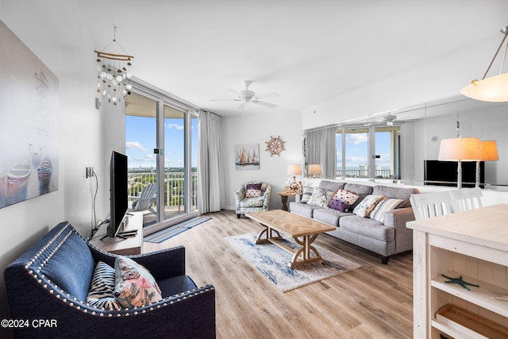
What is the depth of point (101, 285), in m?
1.066
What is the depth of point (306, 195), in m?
4.781
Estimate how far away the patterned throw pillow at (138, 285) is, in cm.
108.2
